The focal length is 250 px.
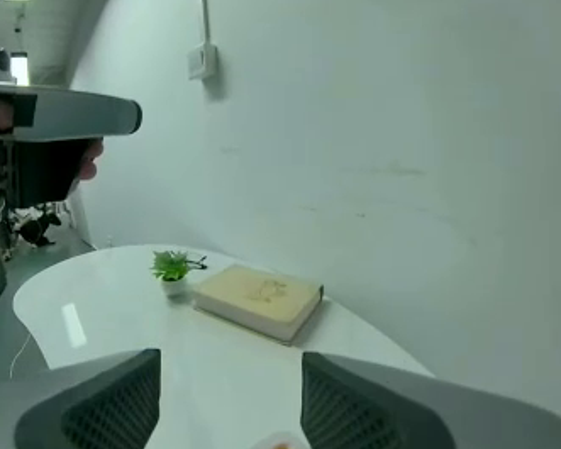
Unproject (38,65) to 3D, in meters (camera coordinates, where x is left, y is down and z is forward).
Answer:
(2.851, -2.010, 1.940)

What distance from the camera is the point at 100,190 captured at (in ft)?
5.808

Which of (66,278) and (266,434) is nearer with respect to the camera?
(266,434)

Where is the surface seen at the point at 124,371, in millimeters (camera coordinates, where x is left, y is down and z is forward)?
(56, 56, 76)

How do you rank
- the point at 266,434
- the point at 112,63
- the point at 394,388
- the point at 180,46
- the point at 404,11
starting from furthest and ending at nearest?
the point at 112,63 > the point at 180,46 > the point at 404,11 > the point at 266,434 > the point at 394,388

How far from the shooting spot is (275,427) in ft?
0.861

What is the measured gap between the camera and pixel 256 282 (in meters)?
0.517

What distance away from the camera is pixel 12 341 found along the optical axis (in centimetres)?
109.9

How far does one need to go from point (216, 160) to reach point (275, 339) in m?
0.529

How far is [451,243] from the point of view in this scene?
1.302ft

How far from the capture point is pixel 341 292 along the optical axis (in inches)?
21.72

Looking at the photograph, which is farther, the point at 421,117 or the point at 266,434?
the point at 421,117

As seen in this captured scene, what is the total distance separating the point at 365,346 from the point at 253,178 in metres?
0.453

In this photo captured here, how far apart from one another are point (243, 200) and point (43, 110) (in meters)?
0.601

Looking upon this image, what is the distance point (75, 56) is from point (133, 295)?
2.789 metres

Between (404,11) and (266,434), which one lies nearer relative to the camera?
(266,434)

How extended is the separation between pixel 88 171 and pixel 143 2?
122.1 cm

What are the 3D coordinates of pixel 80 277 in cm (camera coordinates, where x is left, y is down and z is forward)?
(59.0, 16.3, 61.1)

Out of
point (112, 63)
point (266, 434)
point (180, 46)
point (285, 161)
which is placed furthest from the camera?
point (112, 63)

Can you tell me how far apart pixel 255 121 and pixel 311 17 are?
0.263 meters

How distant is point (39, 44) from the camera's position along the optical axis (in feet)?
5.255

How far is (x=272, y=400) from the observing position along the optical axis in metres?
0.301

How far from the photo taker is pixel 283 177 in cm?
58.8
